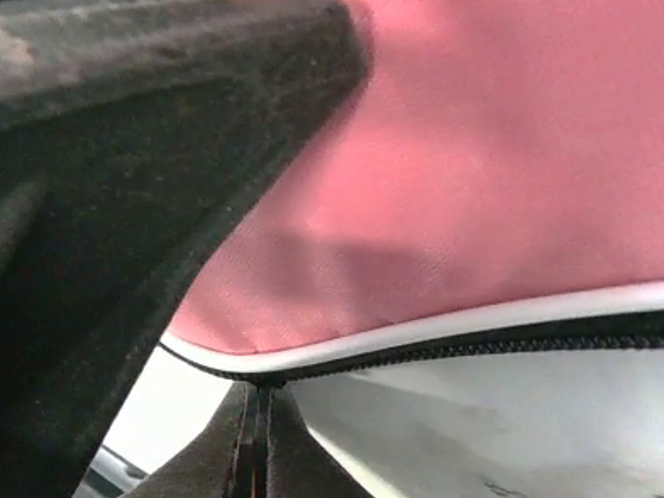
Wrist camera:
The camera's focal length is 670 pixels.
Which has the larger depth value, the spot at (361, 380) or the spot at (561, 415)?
The spot at (361, 380).
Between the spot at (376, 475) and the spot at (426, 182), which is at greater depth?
The spot at (376, 475).
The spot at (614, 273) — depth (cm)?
8.1 cm.
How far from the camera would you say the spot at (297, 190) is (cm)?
10.5 cm.
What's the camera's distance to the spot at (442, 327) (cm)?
10.2 cm.
